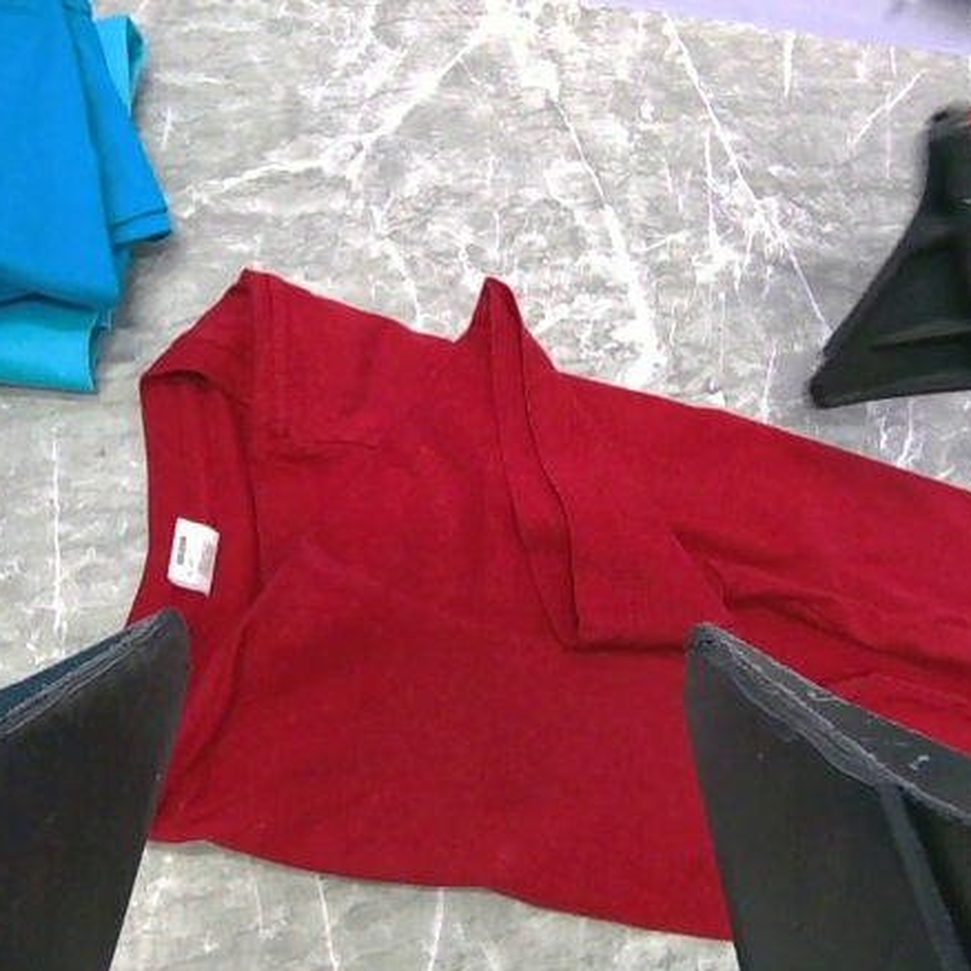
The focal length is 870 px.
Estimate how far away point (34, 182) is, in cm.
34.7
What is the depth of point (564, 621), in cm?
37.3
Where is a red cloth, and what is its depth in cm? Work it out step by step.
Location: (477, 548)
Endpoints: (606, 915), (693, 408)
Apparent size = √((693 - 606)² + (915 - 408)²) = 514 px
True size ≈ 23.4 cm
Distance from the camera = focal length × true size / apparent size = 870 × 23.4 / 514 = 39.6 cm
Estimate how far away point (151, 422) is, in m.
0.359
